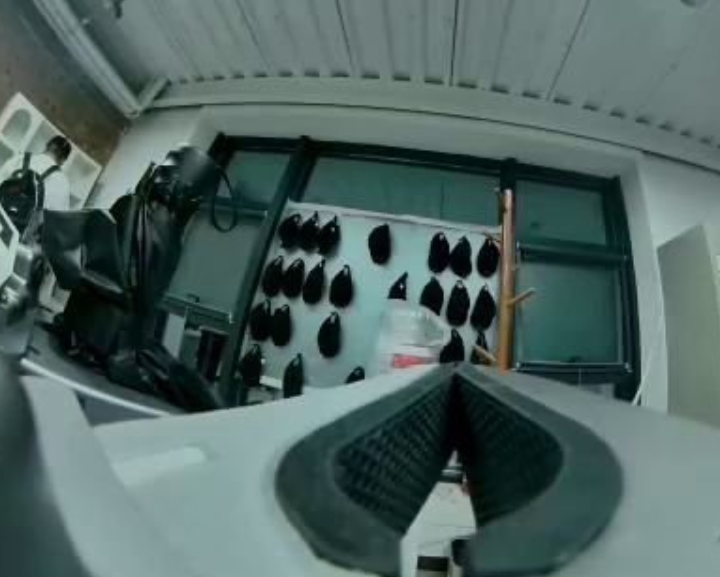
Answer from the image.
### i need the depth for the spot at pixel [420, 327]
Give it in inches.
About 45.1 in.

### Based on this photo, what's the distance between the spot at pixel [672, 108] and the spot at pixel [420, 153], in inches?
About 78.4 in.

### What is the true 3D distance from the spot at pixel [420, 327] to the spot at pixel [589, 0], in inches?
About 73.1 in.

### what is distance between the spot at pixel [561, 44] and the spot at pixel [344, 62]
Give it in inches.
About 57.1 in.

